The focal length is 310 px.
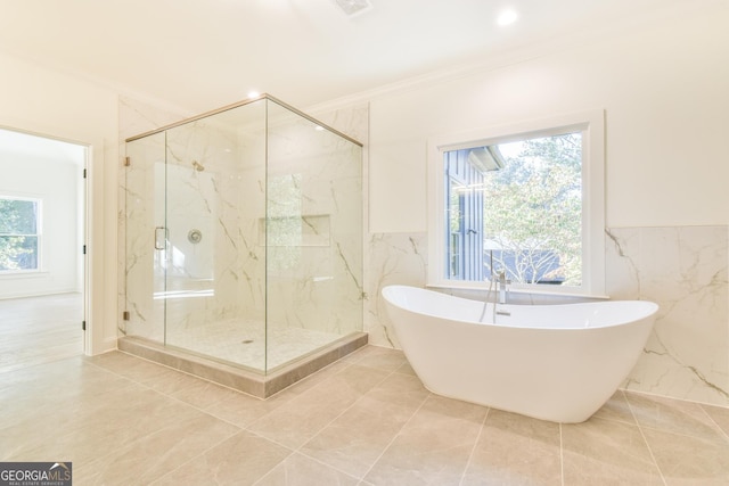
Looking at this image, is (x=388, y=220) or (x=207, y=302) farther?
(x=207, y=302)

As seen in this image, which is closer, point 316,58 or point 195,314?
point 316,58

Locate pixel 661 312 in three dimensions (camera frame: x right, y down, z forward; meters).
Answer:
(1.91, 0.45, 2.00)

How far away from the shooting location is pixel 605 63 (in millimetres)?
2145

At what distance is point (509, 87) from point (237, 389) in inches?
118

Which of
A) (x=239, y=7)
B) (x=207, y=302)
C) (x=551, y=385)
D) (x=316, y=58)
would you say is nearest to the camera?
(x=551, y=385)

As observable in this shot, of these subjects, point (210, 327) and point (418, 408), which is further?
point (210, 327)

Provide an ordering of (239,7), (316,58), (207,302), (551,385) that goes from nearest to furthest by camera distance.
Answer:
(551,385) → (239,7) → (316,58) → (207,302)

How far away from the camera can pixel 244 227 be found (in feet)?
11.2

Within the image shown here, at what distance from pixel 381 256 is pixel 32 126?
9.66 ft

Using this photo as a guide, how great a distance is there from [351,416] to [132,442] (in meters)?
1.08

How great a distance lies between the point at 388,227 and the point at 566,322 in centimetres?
159

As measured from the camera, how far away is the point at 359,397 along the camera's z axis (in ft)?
6.47

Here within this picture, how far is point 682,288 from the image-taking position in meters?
1.95

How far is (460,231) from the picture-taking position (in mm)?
2775

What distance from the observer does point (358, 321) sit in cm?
306

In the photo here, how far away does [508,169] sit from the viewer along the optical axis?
2561mm

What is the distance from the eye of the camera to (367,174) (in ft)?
10.1

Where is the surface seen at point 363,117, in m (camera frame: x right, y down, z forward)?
(-0.01, -1.25, 3.08)

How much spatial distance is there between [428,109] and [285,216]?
1.63 metres

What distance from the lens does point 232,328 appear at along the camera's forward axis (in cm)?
325

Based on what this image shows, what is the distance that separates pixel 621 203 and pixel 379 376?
2.07 metres

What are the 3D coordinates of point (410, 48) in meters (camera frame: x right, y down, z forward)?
(0.35, -1.48, 2.36)
